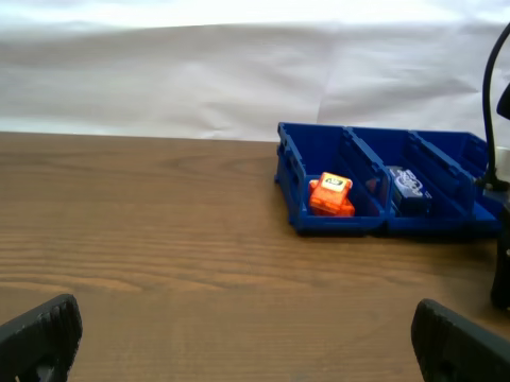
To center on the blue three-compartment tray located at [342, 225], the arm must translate right.
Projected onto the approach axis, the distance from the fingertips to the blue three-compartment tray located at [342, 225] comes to 26.3 centimeters.
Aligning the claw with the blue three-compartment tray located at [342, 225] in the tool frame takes 9.8 centimeters right and 13.1 centimeters down.
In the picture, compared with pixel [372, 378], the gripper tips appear higher.
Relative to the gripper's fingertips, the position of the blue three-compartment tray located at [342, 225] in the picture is higher.
